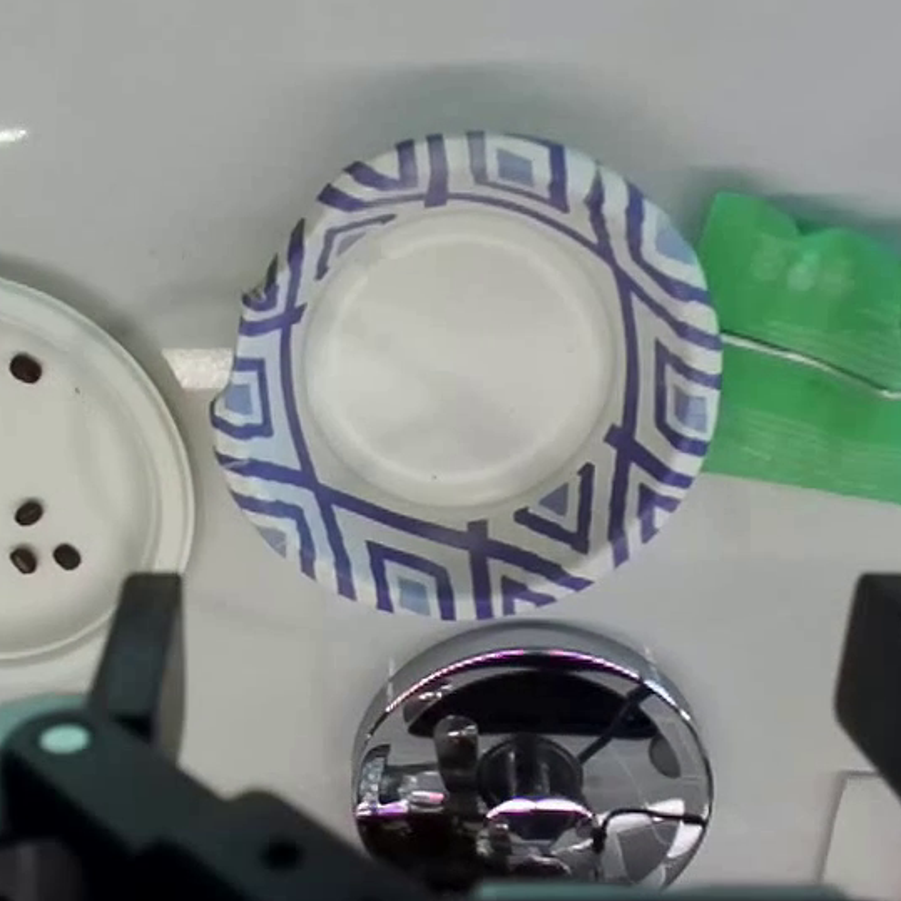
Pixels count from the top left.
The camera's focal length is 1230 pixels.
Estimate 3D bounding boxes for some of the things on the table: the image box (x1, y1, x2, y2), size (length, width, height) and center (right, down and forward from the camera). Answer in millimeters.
- white round plate: [212, 132, 720, 620], [142, 132, 40], [4, -21, 376] mm

